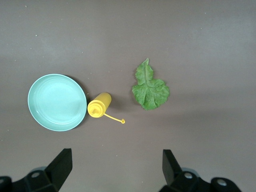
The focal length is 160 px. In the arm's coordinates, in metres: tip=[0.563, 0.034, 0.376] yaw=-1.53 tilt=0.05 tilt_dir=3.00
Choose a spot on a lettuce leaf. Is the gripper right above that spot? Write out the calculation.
Lettuce leaf: pixel (149, 87)
Going straight down, the gripper lands at: (126, 95)
Gap right in the image ≈ 0.082 m
Gap up in the image ≈ 0.028 m
Image right, in the arm's axes = (cos(yaw), sin(yaw)) = (cos(-1.53), sin(-1.53)) = (0.041, -0.999)
Image up, in the arm's axes = (-sin(yaw), cos(yaw)) = (0.999, 0.041)
Move = gap right × image right + gap up × image up = 0.082 × (0.041, -0.999) + 0.028 × (0.999, 0.041) = (0.031, -0.081) m
Target = tip + move = (0.563, 0.034) + (0.031, -0.081) = (0.594, -0.047) m
Length of the move = √(0.031² + (-0.081)²) = 0.087 m
Lined up (within 0.02 m)? 0.087 ≥ 0.02, so no
